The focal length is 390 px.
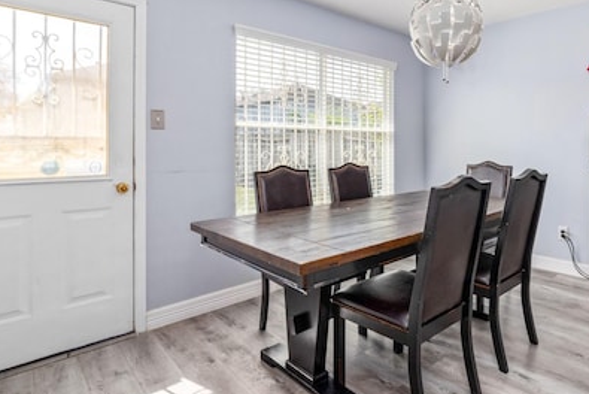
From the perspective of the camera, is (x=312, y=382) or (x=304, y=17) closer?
(x=312, y=382)

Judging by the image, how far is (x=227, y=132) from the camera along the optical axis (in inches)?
123

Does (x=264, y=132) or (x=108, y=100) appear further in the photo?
(x=264, y=132)

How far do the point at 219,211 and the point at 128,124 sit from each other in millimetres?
879

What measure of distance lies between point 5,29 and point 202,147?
1.24 m

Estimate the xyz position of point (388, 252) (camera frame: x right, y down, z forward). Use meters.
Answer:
(0.42, 0.24, 1.70)

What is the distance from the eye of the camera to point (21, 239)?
8.11 ft

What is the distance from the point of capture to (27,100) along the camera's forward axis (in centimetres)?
241

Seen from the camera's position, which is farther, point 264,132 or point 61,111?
point 264,132

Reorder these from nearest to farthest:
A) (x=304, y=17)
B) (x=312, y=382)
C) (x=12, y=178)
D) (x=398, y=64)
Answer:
(x=312, y=382) → (x=12, y=178) → (x=304, y=17) → (x=398, y=64)

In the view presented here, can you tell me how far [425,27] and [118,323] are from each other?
2.59 meters

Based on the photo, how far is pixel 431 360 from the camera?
2.22m

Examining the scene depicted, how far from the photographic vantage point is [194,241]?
3.04m

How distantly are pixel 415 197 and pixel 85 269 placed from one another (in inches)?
87.6

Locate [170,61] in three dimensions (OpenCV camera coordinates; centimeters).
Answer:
(-84, -96, 283)

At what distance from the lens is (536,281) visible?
10.7ft

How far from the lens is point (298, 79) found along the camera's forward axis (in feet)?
11.5

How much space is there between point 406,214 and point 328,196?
1.58 m

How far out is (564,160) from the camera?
325 centimetres

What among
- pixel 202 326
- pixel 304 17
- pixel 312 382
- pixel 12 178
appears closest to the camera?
pixel 312 382

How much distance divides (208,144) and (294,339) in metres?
1.59

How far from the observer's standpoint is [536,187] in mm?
2047

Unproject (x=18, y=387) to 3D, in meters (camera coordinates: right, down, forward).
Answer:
(-1.32, 0.91, 2.35)
